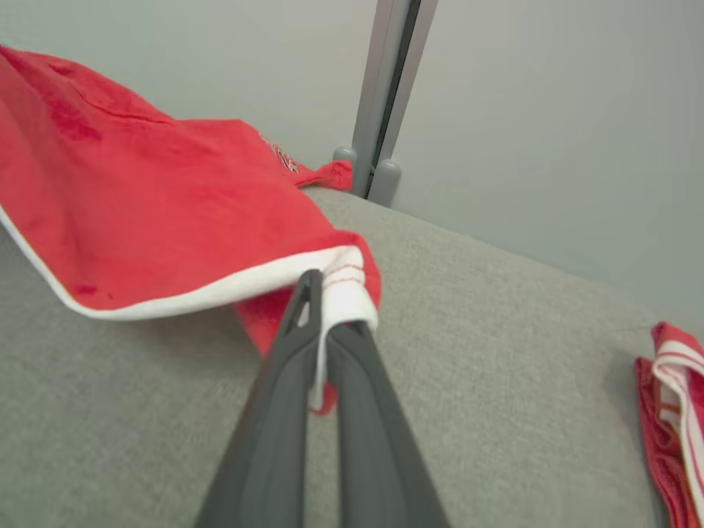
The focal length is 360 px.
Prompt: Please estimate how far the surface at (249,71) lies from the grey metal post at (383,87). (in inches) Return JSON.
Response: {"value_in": 8.1}

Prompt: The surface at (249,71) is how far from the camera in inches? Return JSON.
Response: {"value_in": 20.5}

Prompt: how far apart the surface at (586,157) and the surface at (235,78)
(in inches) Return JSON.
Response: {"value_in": 19.6}

